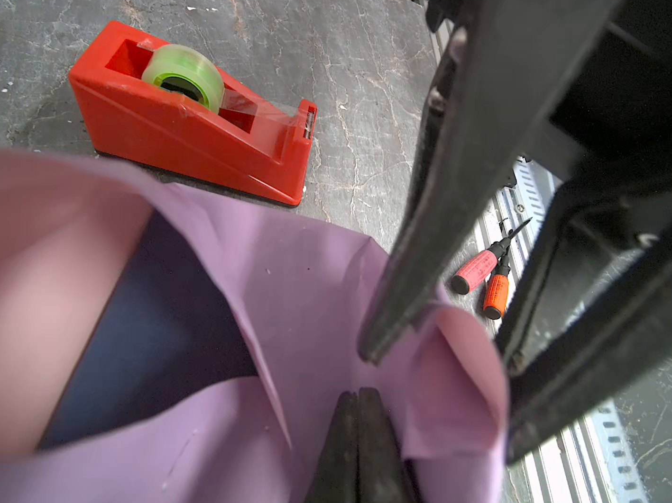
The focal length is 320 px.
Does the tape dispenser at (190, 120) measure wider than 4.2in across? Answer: No.
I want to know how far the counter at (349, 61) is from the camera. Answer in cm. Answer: 41.2cm.
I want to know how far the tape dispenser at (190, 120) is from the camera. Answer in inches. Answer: 8.3in.
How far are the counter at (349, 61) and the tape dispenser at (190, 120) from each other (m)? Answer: 0.264m.
